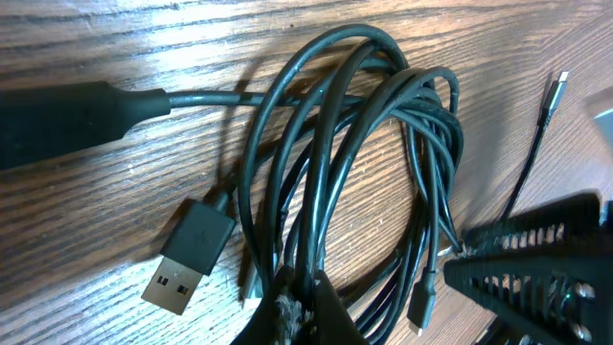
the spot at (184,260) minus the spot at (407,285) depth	-0.075 meters
